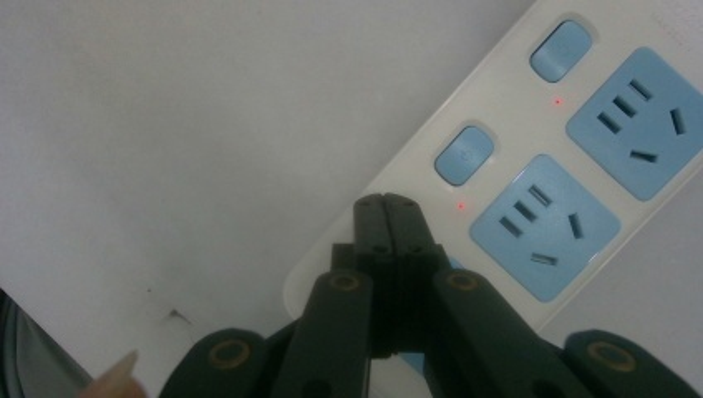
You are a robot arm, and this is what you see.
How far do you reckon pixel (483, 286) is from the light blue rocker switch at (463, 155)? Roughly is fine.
Around 2 inches.
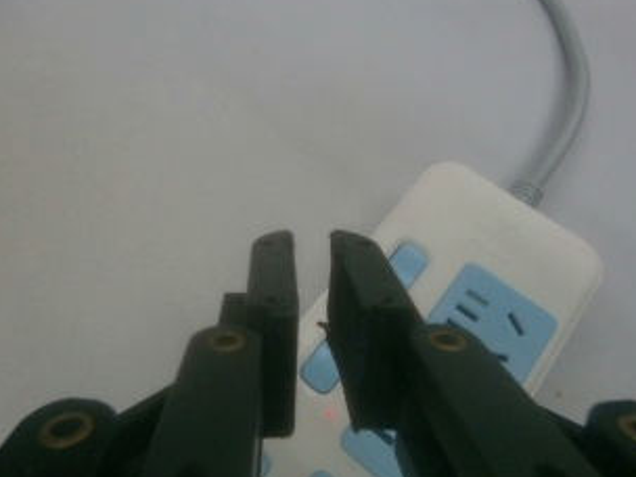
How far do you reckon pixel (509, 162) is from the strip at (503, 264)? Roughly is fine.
Around 3 inches.
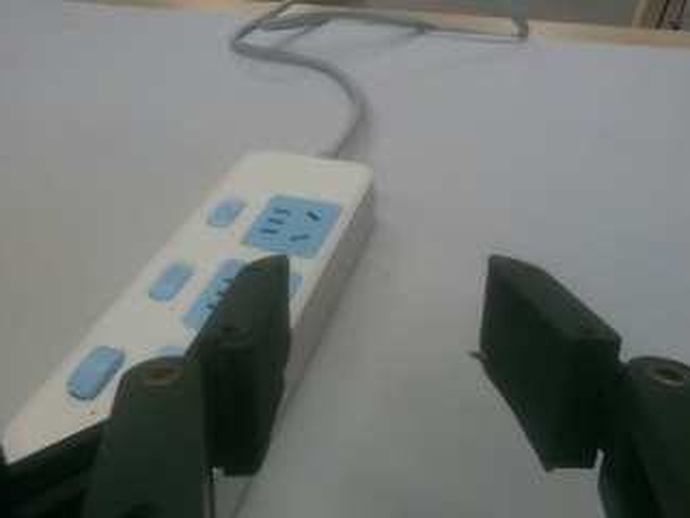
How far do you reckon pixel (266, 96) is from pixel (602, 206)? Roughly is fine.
Around 9 inches.
